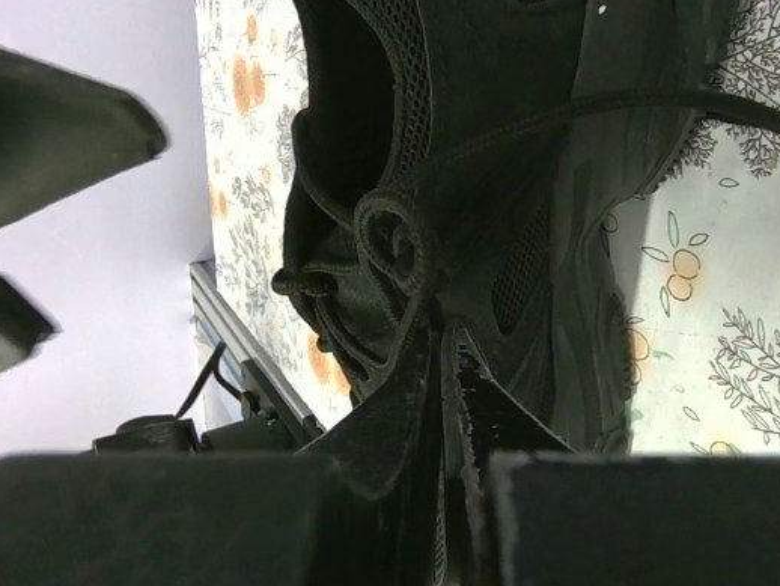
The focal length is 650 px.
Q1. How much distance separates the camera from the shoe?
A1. Approx. 0.14 metres

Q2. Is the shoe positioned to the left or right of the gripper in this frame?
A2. Right

